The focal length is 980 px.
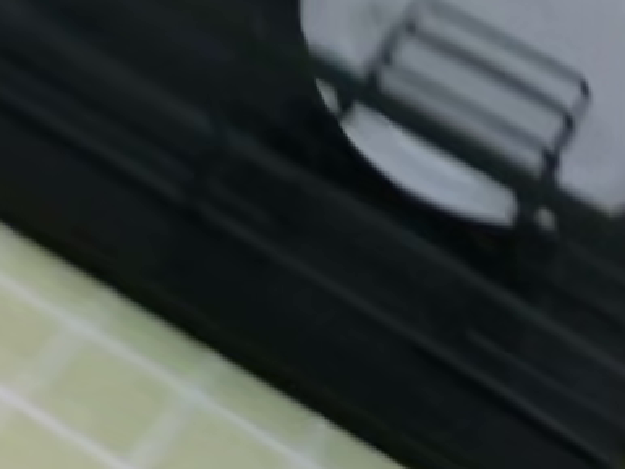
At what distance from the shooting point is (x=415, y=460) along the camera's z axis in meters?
0.38

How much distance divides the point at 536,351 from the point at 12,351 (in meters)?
0.23

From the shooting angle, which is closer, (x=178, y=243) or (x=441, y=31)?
(x=178, y=243)

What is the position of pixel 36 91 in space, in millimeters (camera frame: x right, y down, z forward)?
(-123, -64, 437)

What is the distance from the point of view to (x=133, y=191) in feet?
1.37

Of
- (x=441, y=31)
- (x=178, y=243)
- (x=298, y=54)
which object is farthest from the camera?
(x=441, y=31)

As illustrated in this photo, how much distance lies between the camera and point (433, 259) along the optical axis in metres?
0.46

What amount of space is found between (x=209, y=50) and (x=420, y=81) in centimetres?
11.2

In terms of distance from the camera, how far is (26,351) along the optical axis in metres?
0.35

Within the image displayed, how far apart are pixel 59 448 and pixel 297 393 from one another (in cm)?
9.5

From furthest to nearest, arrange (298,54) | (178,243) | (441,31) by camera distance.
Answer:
(441,31) → (178,243) → (298,54)

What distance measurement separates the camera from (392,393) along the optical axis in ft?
1.29

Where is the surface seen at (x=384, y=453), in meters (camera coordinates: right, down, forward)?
(0.028, 0.085, 0.382)

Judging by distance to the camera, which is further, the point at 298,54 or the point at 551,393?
the point at 551,393

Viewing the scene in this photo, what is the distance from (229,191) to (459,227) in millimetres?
121

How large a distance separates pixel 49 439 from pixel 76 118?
16.0cm

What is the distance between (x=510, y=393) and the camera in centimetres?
41.4

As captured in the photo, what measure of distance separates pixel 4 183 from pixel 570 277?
27.2 centimetres

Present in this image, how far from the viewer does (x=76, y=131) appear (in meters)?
0.43

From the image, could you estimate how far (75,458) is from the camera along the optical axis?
0.33m

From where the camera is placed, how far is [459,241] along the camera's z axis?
0.48m

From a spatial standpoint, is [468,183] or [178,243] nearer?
[178,243]

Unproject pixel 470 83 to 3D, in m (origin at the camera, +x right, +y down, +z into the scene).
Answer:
(0.075, -0.072, 0.475)
